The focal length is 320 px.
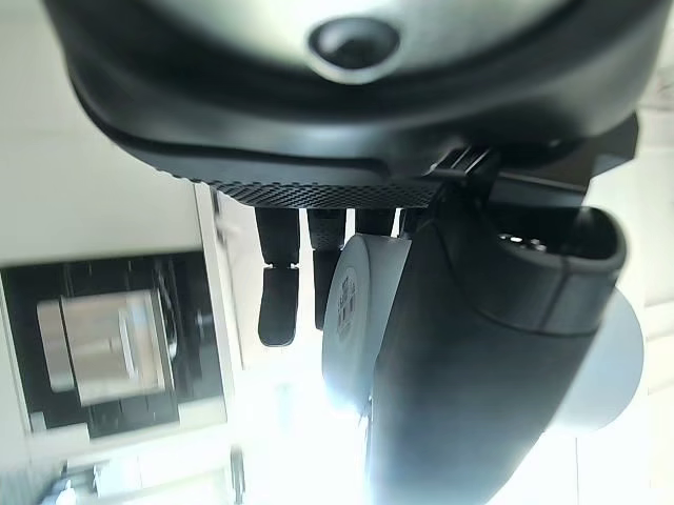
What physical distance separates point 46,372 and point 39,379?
2.9 centimetres

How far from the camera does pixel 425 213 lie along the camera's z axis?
69 millimetres

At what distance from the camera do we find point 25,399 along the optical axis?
3.305 feet

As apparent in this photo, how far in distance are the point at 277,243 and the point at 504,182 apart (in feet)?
0.355

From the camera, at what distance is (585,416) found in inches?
3.59

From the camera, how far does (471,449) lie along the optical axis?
0.072 m

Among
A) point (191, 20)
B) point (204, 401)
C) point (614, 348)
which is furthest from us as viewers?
point (204, 401)

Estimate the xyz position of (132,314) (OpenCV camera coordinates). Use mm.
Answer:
(-636, 139, 917)

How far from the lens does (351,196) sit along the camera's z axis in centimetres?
9.0

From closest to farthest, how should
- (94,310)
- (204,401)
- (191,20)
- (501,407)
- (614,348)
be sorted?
(191,20) < (501,407) < (614,348) < (94,310) < (204,401)

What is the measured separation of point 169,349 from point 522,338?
1.089 m

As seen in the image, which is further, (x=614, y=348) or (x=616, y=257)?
(x=614, y=348)

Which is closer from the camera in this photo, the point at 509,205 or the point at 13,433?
the point at 509,205

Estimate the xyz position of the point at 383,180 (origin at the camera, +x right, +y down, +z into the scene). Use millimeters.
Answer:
(7, -18, 65)

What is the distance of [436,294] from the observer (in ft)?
0.210

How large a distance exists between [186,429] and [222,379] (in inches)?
8.28

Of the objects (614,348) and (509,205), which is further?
(614,348)

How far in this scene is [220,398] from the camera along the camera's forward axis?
1.189 meters

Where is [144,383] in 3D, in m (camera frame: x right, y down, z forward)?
(-0.609, 0.346, 0.932)

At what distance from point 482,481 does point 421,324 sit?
0.040 metres

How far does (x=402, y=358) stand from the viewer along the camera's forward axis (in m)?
0.074

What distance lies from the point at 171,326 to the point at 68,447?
49.8cm

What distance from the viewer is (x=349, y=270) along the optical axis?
115mm
